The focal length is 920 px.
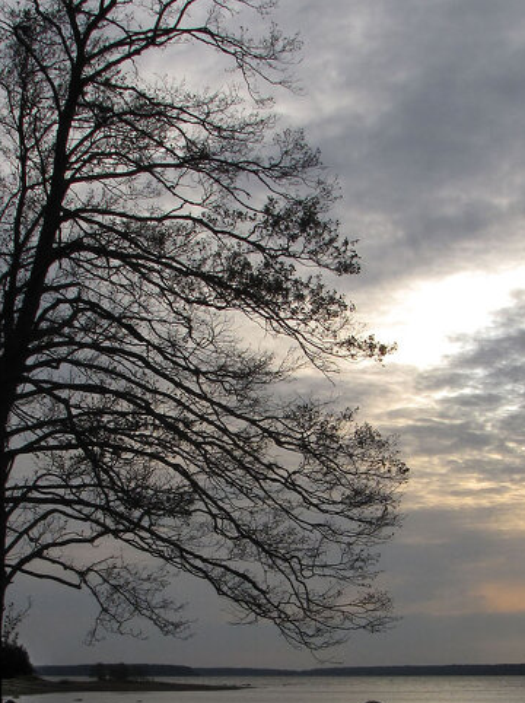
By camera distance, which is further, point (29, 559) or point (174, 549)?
point (29, 559)

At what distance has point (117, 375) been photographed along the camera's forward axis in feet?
31.3

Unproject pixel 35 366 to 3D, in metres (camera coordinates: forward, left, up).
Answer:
(9.54, 2.32, -0.16)

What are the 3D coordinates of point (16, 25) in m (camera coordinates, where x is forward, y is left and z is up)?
(10.25, 2.64, 3.50)

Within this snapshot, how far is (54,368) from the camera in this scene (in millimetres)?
9871

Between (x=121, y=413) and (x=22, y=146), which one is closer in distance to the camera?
(x=121, y=413)

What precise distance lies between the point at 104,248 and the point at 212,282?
1186 mm

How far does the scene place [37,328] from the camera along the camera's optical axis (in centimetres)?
983

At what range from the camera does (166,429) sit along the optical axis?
363 inches

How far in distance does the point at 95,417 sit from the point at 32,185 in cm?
313

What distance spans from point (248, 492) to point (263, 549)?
0.59 m

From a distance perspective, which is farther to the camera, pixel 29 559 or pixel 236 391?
pixel 29 559

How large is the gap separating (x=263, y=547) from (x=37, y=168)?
5219 millimetres

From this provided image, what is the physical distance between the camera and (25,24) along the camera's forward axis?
1033 centimetres

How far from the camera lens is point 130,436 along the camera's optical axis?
933 cm

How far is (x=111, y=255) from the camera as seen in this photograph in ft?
31.4

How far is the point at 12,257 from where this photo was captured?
10.9 meters

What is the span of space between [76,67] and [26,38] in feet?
3.16

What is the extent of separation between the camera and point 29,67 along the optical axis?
1081 centimetres

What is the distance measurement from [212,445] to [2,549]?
4631mm

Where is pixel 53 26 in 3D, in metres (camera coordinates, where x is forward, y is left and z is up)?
(10.26, 2.25, 3.49)
